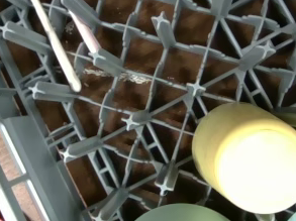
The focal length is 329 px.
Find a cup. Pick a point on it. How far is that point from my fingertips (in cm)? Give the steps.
Where the fingertips would meet: pixel (142, 219), depth ≈ 9.5 cm
Cup: pixel (253, 155), depth ≈ 19.4 cm
Forward = object depth - fingertip depth = 19.4 - 9.5 = 9.9 cm
Right of the fingertips ≈ 6.5 cm
Down from the fingertips ≈ -0.1 cm
Distance = √(forward² + right² + down²) = √(9.9² + 6.5² + (-0.1)²) = 11.8 cm
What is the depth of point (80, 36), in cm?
32.6
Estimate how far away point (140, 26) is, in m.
0.318
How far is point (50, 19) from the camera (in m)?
0.306
